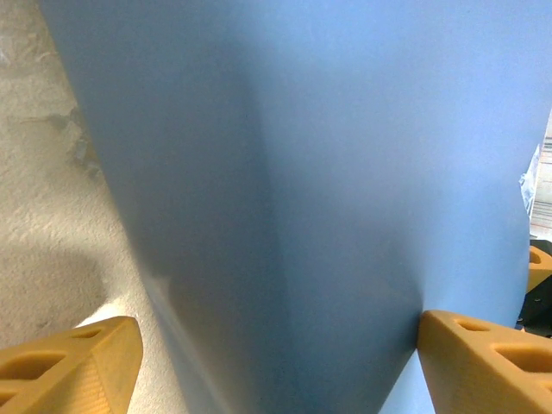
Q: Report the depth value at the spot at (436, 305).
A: 10 cm.
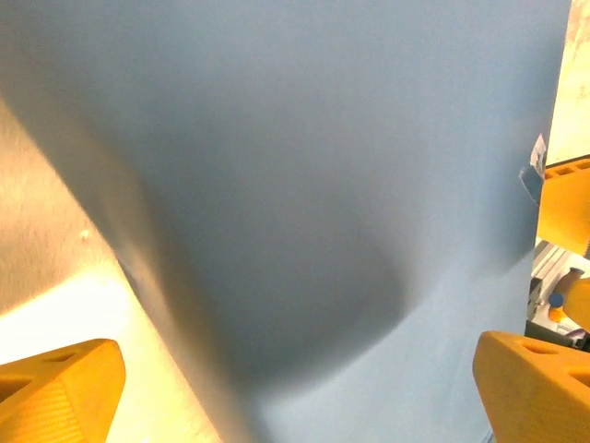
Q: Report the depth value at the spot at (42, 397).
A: 7 cm.
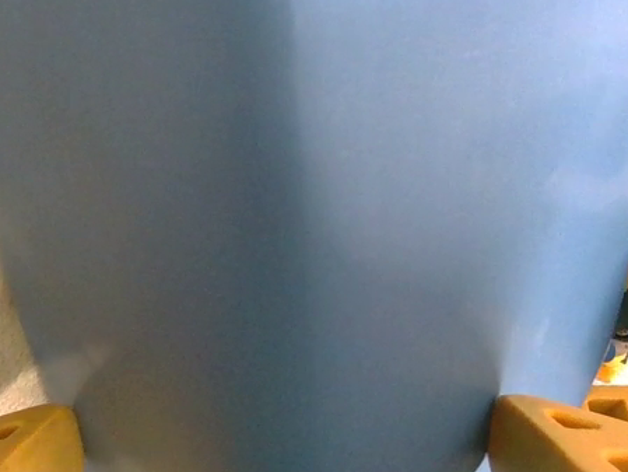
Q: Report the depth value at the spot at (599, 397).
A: 17 cm.
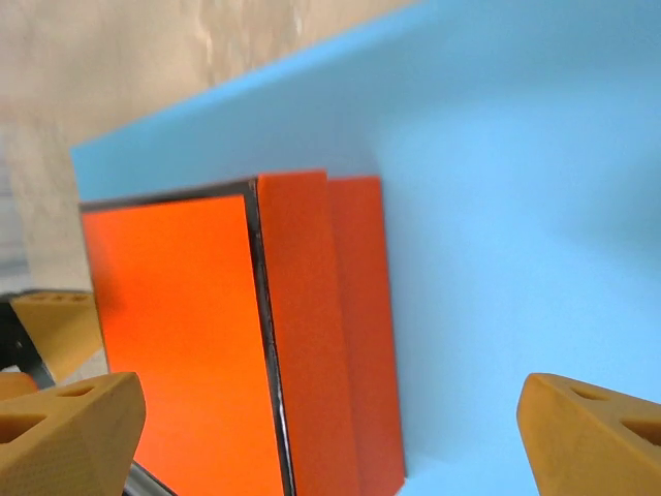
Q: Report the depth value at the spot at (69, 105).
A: 38 cm.
